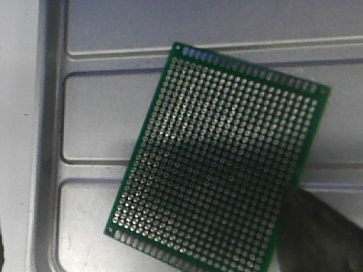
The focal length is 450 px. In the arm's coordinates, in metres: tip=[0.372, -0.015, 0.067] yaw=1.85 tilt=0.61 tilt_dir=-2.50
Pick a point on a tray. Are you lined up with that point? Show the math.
Tray: pixel (53, 124)
Where the gripper would land, going straight down: (177, 219)
Offset right in the image ~ -0.050 m
Offset up in the image ~ 0.039 m
Image right, in the arm's axes = (cos(yaw), sin(yaw)) = (cos(1.85), sin(1.85)) = (-0.276, 0.961)
Image up, in the arm's axes = (-sin(yaw), cos(yaw)) = (-0.961, -0.276)
Move = offset right * image right + offset up * image up = -0.050 * (-0.276, 0.961) + 0.039 * (-0.961, -0.276) = (-0.024, -0.059) m
New position = tip + move = (0.372, -0.015) + (-0.024, -0.059) = (0.348, -0.074) m
Length of the move = sqrt((-0.024)**2 + (-0.059)**2) = 0.064 m
Lined up (within 0.02 m)? 0.064 >= 0.02, so no
